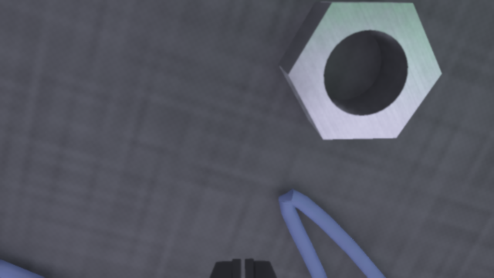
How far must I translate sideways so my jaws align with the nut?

Close to 46 millimetres to the right.

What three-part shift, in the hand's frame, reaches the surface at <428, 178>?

About 68 millimetres to the right, 5 millimetres up and 45 millimetres forward.

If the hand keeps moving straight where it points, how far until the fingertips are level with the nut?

The nut is 33 millimetres ahead.

